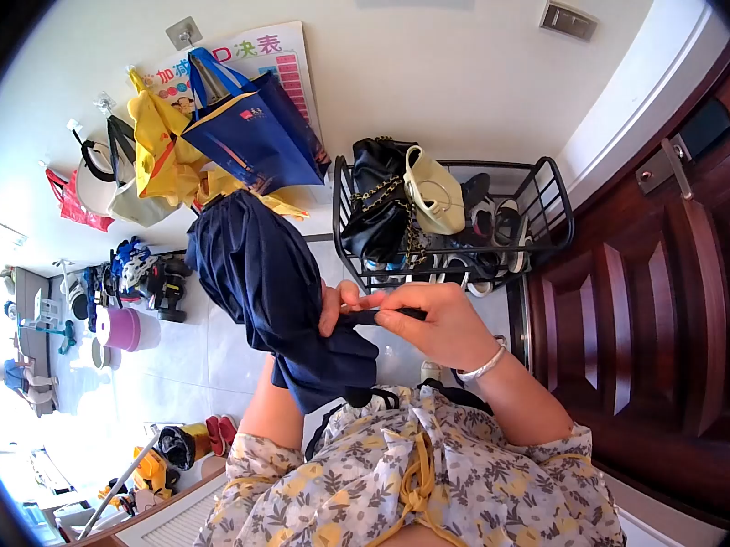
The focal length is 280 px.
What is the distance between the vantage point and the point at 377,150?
0.62 metres

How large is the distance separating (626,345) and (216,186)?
132.8cm

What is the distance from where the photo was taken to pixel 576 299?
0.81 m

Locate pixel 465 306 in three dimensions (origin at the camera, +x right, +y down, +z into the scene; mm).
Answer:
(89, 29, 238)

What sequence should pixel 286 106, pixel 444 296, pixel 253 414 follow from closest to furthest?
1. pixel 444 296
2. pixel 253 414
3. pixel 286 106

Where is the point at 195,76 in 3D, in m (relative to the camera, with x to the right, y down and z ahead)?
(-0.359, -0.408, 0.391)

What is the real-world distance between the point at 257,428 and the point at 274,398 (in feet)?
0.16

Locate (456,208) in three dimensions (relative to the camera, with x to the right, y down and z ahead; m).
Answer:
(0.222, -0.160, 0.648)

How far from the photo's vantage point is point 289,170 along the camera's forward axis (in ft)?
2.40

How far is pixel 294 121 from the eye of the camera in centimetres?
53.8

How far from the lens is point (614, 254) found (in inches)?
23.16

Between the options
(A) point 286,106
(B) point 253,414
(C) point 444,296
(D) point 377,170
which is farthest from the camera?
(D) point 377,170

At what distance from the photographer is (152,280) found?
49.27 inches

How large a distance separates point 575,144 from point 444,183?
0.44m

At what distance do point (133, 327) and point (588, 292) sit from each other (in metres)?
2.59

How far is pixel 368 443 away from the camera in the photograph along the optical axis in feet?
0.84

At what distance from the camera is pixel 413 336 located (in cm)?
24.8

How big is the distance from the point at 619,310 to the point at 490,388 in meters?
0.69

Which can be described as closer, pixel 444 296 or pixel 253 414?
pixel 444 296

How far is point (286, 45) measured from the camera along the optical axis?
378mm

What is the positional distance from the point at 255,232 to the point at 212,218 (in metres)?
0.04

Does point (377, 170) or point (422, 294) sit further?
point (377, 170)
